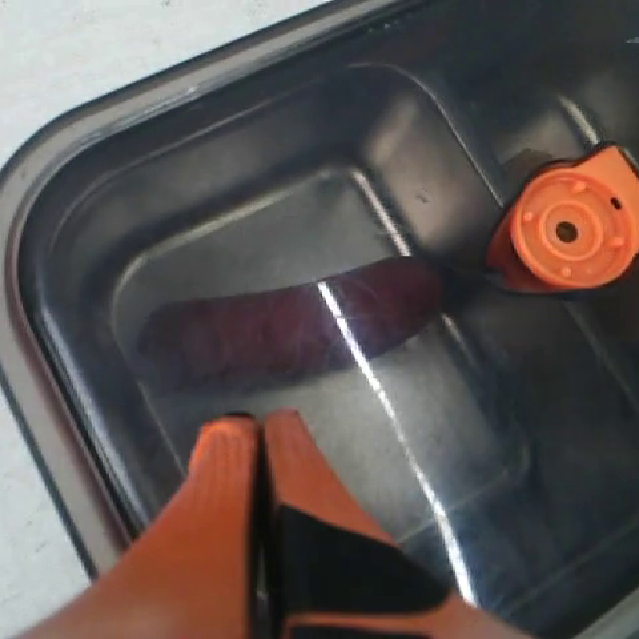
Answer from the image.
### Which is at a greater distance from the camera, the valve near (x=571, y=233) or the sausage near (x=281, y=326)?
the sausage

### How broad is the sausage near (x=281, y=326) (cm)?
2.8 centimetres

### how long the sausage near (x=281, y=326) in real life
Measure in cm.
9.7 centimetres

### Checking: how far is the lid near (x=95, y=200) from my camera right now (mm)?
165 millimetres

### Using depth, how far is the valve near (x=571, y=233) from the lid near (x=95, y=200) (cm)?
11.7 centimetres

